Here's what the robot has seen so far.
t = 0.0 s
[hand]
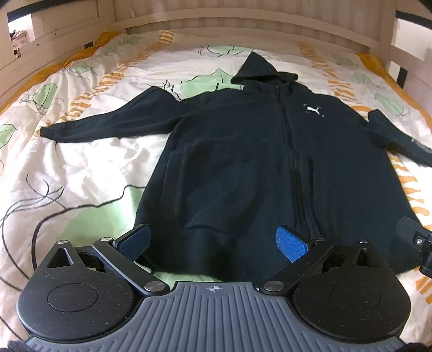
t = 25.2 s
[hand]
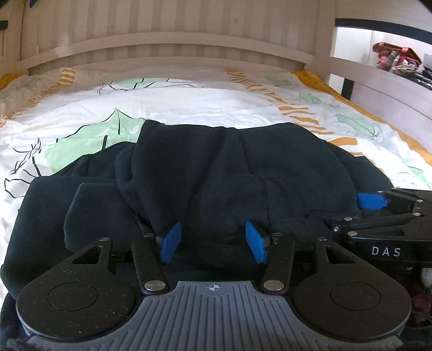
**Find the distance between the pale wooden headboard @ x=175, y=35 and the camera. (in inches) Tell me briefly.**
Maybe 31.0in.

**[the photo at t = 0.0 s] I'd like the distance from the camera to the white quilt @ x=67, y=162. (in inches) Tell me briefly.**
12.2in, roughly.

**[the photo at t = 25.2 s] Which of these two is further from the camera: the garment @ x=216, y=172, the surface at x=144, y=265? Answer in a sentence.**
I'd go with the garment @ x=216, y=172.

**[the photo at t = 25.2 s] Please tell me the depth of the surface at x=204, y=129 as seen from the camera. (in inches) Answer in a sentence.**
I'd say 8.4in.

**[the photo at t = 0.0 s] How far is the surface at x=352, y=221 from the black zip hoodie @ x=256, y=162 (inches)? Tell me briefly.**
Straight line: 6.3in.

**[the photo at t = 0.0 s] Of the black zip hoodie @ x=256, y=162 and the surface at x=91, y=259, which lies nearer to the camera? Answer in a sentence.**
I'd say the surface at x=91, y=259.

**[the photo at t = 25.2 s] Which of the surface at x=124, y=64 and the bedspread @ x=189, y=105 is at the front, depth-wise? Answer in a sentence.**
It's the bedspread @ x=189, y=105.

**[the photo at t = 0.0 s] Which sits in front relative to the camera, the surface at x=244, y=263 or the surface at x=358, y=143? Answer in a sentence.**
The surface at x=244, y=263 is nearer the lens.

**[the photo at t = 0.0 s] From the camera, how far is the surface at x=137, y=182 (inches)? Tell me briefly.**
Somewhere near 10.3in.

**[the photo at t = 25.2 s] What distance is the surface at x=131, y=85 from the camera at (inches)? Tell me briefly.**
22.2in.

